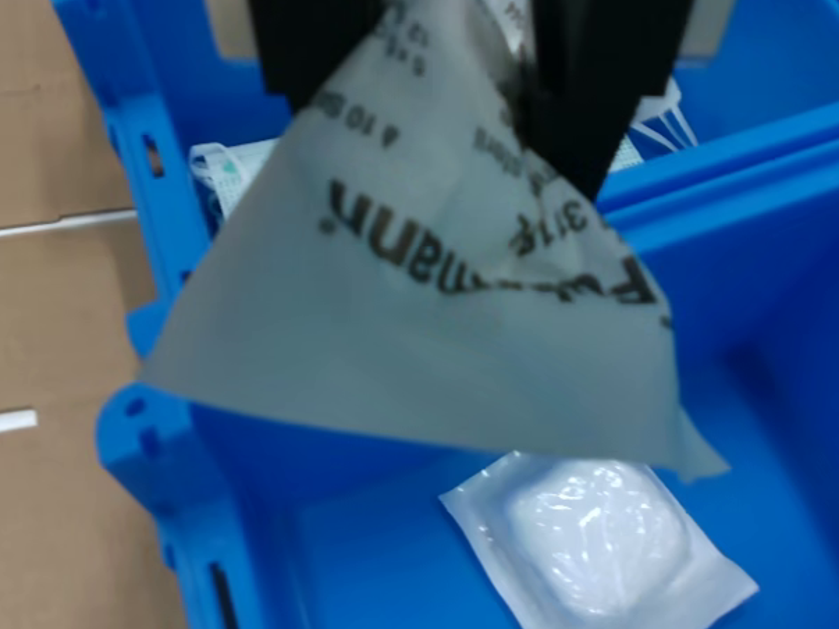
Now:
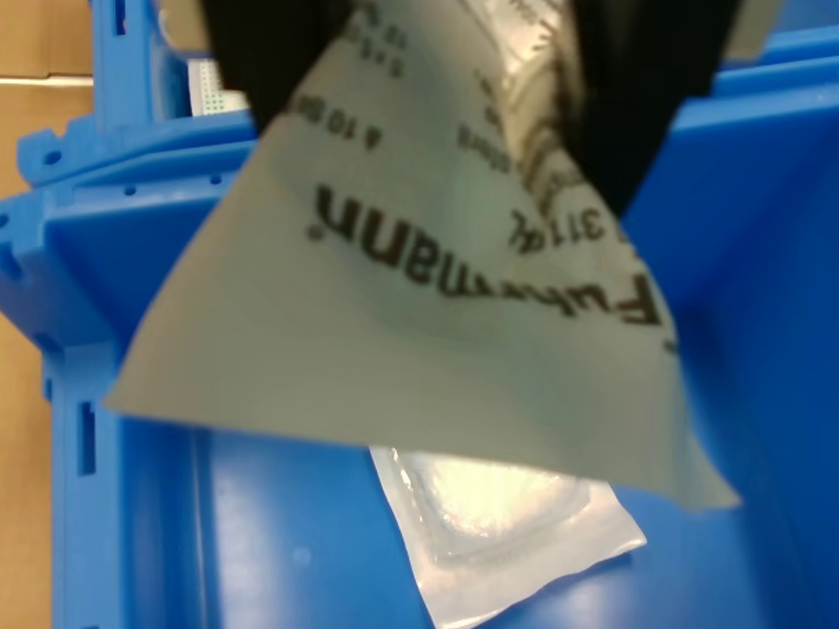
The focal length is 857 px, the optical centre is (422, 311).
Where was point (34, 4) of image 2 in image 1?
[28, 146]
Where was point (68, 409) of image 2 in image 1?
[197, 572]
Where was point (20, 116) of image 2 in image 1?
[41, 264]
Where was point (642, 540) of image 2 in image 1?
[752, 587]
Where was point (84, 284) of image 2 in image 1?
[212, 447]
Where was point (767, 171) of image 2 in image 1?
[823, 227]
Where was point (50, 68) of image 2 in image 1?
[61, 210]
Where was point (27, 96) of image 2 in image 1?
[44, 242]
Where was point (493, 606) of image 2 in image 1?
out of view
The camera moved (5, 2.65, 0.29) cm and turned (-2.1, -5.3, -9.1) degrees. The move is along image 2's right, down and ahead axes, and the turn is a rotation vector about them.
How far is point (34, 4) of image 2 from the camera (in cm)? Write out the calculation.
In image 1: (28, 146)
Lens distortion: small
With the camera's turn undone = (28, 146) rotated by (2.1, 5.3, 9.1) degrees = (149, 67)
Disparity in x = 149 − 34 = 115 px
Pixels from centre = 149 − 422 = -273 px
Depth = (focal length × move right − pixels from centre × move ahead) / disparity = (857 × 5 − (-273) × 0.29) / 115 = (4285 − (-79.17)) / 115 = 4364.17 / 115 = 37.9 cm
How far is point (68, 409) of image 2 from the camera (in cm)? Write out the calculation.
In image 1: (197, 572)
Lens distortion: small
With the camera's turn undone = (197, 572) rotated by (2.1, 5.3, 9.1) degrees = (247, 502)
Disparity in x = 247 − 68 = 179 px
Pixels from centre = 247 − 422 = -175 px
Depth = (focal length × move right − pixels from centre × move ahead) / disparity = (857 × 5 − (-175) × 0.29) / 179 = (4285 − (-50.75)) / 179 = 4335.75 / 179 = 24.2 cm
